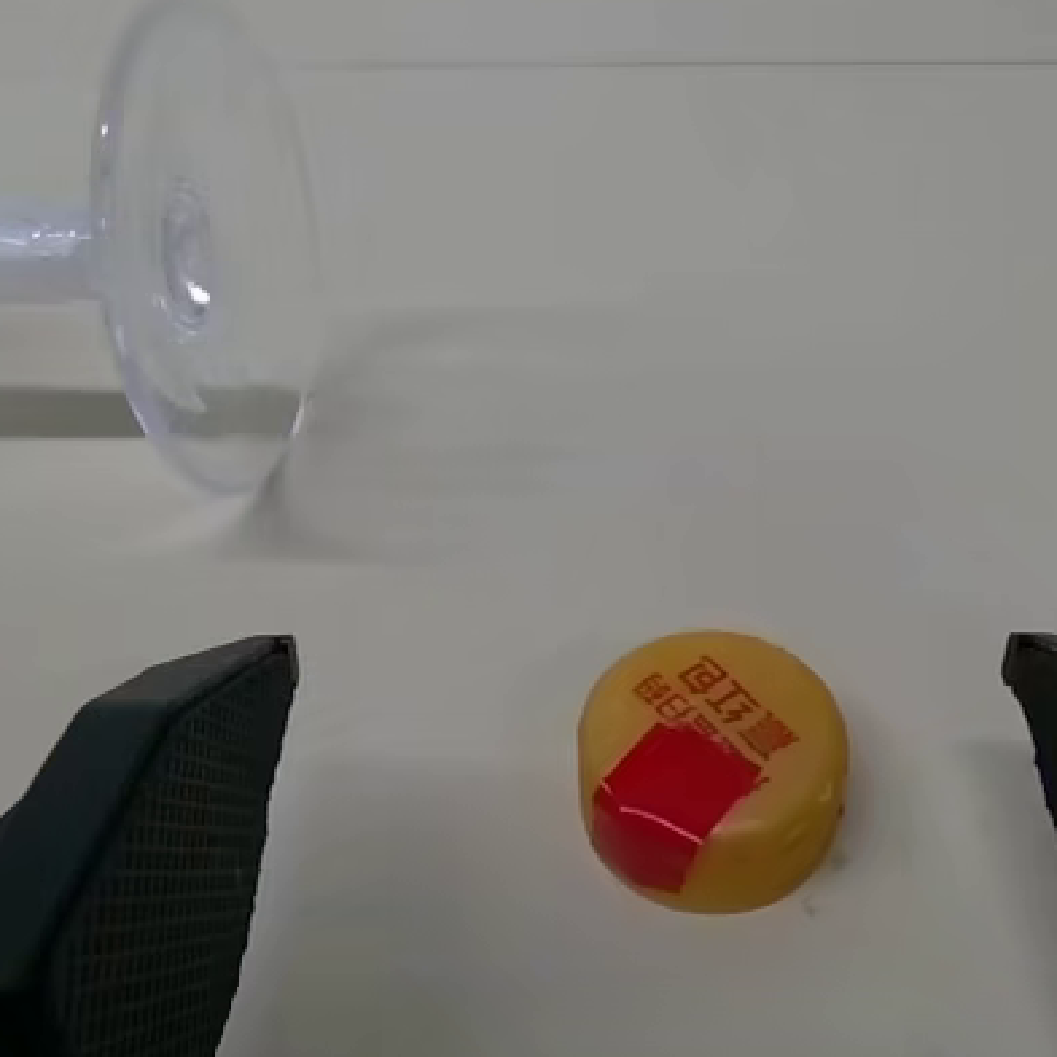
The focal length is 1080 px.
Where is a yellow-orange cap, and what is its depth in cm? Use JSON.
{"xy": [716, 765], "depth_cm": 10.7}
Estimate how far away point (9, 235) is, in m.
0.147
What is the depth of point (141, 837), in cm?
6.7
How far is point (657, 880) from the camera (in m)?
0.109
